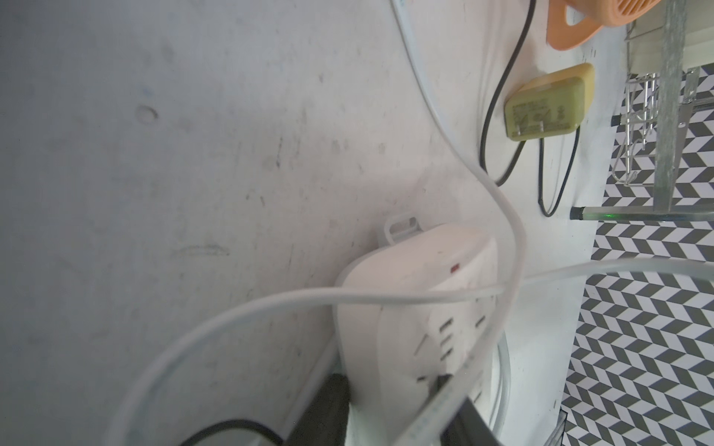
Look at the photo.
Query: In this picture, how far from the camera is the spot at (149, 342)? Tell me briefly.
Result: Along the camera's viewing axis, the spot at (149, 342) is 6.5 cm out.
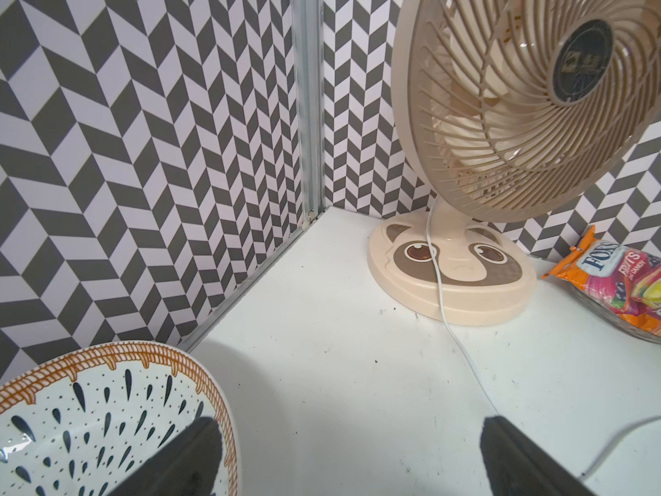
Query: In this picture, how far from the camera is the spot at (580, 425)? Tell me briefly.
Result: Along the camera's viewing axis, the spot at (580, 425) is 22.9 cm out.
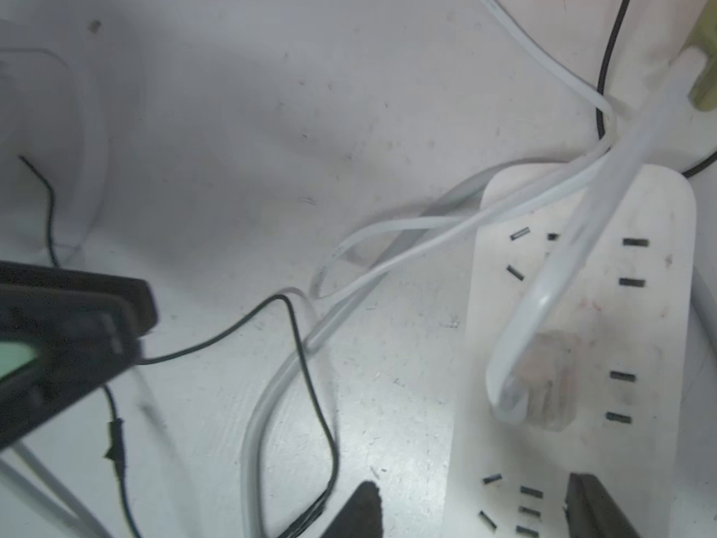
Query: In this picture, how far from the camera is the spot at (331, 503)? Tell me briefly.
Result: Along the camera's viewing axis, the spot at (331, 503) is 17.2 cm out.
